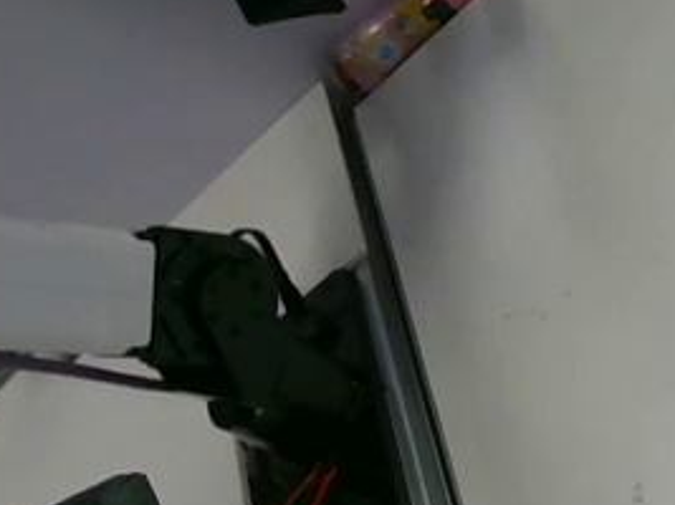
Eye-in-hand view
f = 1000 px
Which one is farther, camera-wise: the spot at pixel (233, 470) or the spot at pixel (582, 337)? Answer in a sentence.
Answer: Of the spot at pixel (233, 470) and the spot at pixel (582, 337), the camera is farther from the spot at pixel (233, 470).
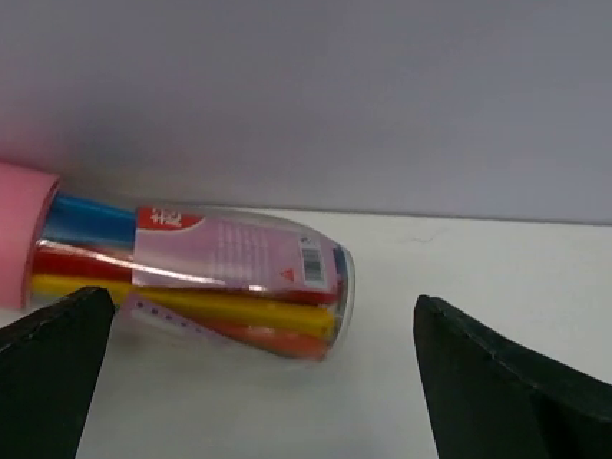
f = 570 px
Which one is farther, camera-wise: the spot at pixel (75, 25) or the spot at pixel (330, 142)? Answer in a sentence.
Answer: Of the spot at pixel (75, 25) and the spot at pixel (330, 142), the camera is farther from the spot at pixel (330, 142).
